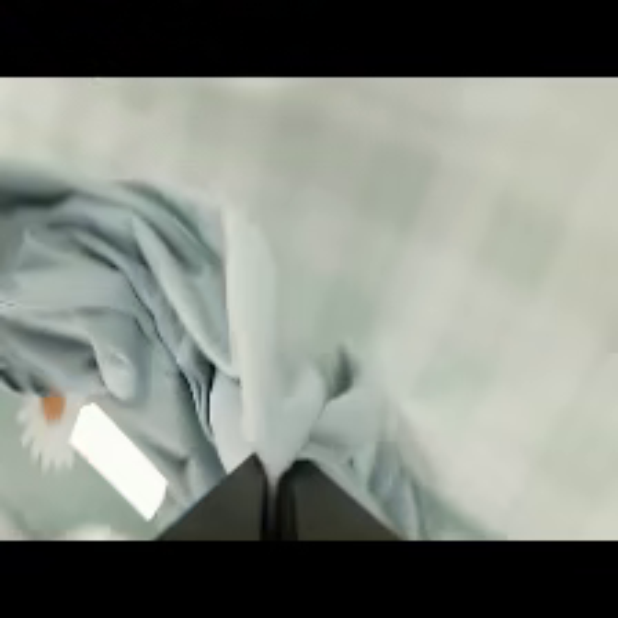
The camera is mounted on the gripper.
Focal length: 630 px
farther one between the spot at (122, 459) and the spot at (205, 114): spot at (122, 459)
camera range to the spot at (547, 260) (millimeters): 323
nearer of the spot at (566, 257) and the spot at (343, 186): spot at (566, 257)
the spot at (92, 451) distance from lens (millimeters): 570
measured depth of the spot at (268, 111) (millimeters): 410
